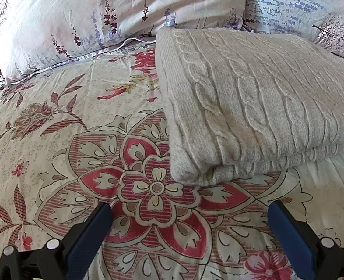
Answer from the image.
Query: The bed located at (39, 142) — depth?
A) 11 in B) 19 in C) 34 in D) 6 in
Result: D
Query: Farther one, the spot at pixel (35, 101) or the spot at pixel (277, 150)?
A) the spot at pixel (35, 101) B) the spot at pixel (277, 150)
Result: A
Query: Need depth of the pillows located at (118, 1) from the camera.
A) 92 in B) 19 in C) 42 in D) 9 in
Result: D
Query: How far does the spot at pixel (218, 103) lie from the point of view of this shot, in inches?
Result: 4 in
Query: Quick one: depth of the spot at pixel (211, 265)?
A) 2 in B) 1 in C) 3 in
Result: C
